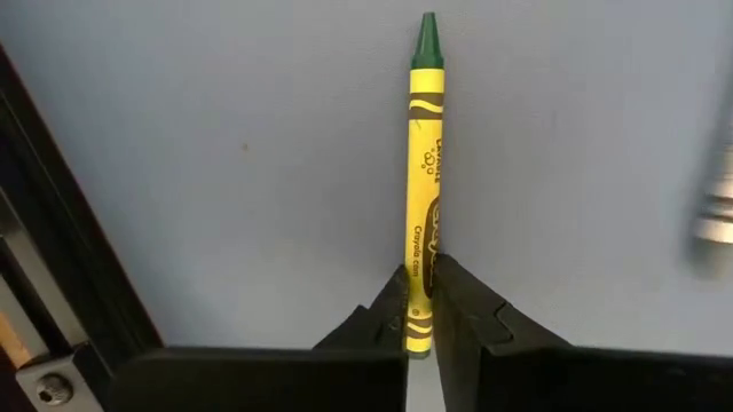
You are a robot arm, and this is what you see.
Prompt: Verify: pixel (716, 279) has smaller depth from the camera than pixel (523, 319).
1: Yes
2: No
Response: 2

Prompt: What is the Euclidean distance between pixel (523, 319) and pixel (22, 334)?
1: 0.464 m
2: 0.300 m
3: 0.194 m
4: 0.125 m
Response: 4

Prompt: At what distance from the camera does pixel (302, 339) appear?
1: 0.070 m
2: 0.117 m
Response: 2

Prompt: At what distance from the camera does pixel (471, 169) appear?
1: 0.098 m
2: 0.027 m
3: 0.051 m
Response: 1

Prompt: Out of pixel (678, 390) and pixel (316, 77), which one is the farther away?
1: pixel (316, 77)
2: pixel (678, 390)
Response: 1

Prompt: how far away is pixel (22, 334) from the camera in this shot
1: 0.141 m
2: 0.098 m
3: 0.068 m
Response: 2

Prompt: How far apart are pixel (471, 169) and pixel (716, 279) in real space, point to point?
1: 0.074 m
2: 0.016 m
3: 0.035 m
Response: 1

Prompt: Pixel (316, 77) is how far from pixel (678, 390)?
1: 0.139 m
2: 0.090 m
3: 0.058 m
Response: 2

